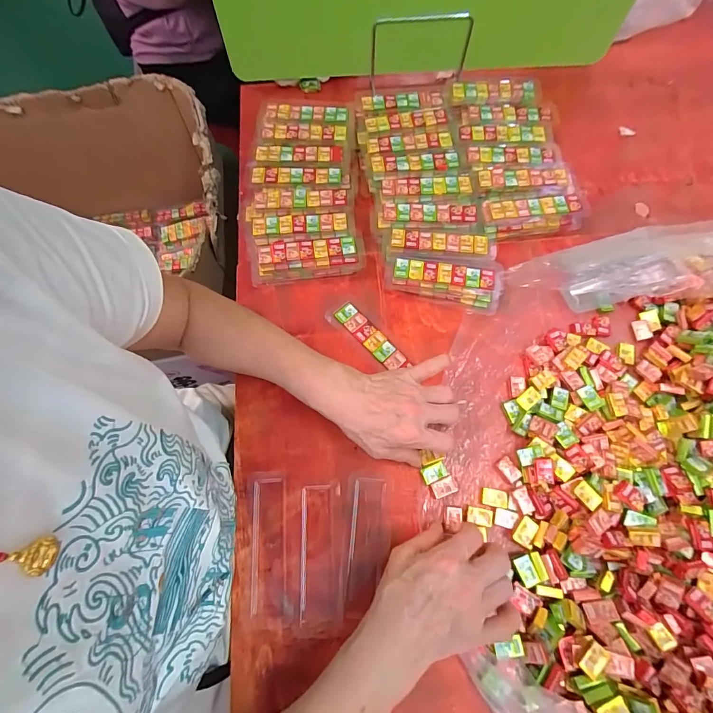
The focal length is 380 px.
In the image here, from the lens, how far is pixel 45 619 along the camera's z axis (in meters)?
0.202

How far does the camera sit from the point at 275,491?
0.397 metres

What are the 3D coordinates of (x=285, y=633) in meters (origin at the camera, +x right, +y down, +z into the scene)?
(-0.067, 0.260, 0.356)

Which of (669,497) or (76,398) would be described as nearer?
(76,398)

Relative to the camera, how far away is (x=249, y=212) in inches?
20.06

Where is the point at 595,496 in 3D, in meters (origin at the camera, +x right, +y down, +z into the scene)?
(0.233, 0.136, 0.369)

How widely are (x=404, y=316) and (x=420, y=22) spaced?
45.8 cm

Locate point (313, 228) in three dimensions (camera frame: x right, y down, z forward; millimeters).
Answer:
(-55, -165, 488)

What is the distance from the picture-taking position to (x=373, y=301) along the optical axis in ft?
1.595

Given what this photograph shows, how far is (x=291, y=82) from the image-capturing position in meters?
0.630

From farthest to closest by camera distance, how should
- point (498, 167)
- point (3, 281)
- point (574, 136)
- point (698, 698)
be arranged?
point (574, 136), point (498, 167), point (698, 698), point (3, 281)

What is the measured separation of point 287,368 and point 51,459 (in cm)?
20.4

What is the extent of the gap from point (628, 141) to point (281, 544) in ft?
2.469

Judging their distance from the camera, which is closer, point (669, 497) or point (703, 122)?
point (669, 497)

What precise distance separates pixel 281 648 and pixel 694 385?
0.501m

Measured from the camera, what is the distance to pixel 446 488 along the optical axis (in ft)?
1.293

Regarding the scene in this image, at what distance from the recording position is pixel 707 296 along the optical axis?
0.453 m

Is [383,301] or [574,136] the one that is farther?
[574,136]

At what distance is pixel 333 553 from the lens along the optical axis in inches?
15.14

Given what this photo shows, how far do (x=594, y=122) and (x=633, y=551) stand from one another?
0.621 m

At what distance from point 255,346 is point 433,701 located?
36.5cm

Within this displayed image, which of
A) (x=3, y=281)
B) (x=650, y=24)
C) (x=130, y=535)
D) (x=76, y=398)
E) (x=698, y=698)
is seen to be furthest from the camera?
(x=650, y=24)

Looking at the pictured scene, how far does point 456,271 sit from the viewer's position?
460mm
